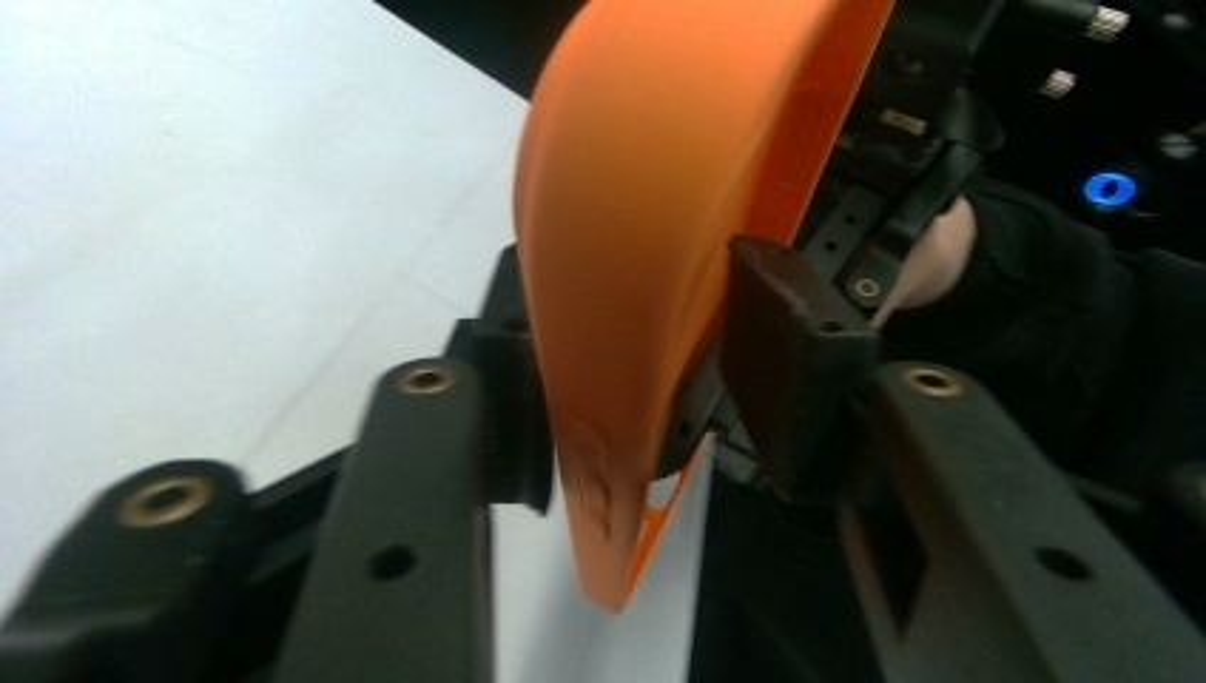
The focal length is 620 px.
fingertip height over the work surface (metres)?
0.177 m
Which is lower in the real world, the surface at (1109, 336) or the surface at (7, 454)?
the surface at (7, 454)
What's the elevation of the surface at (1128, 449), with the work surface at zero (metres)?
0.142 m
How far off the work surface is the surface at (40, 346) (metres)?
0.000 m
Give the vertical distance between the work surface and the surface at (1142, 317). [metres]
0.180 m
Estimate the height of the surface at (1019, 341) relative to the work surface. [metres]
0.159 m
